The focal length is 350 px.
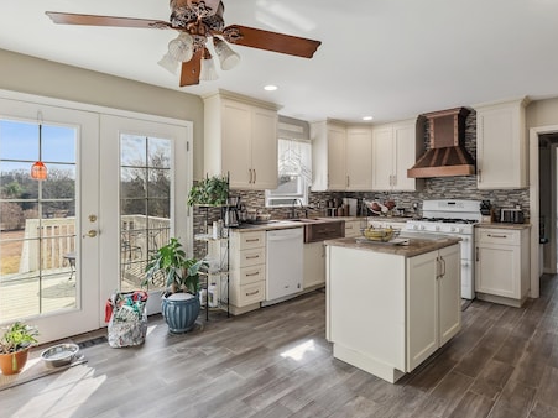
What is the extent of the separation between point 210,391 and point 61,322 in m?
1.62

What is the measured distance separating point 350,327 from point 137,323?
5.77 ft

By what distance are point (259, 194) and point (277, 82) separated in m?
1.72

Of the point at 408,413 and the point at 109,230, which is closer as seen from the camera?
the point at 408,413

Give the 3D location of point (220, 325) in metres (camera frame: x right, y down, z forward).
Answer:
(-0.58, 1.15, 3.43)

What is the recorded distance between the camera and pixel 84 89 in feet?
9.88

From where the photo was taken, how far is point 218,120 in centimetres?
381

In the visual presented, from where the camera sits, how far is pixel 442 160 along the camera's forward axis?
480 centimetres

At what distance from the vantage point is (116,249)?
327 centimetres

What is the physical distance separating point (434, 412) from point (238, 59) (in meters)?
2.38

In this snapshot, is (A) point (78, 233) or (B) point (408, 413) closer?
(B) point (408, 413)

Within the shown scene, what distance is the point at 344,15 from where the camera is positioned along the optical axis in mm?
2206

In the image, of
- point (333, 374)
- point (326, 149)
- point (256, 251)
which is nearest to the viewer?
point (333, 374)

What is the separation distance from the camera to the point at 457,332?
313 centimetres

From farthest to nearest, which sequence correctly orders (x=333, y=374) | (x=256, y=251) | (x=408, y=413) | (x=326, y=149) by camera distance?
1. (x=326, y=149)
2. (x=256, y=251)
3. (x=333, y=374)
4. (x=408, y=413)

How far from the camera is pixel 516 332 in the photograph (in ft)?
11.3

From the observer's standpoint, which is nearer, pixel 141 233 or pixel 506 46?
pixel 506 46

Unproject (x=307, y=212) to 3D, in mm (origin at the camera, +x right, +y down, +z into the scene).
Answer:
(428, 41, 5494)

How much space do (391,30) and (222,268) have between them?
2.77 metres

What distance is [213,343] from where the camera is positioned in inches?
119

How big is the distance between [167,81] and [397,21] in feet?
7.13

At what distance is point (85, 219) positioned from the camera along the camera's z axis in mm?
3051

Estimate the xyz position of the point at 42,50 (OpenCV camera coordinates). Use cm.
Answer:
(-187, -126, 257)
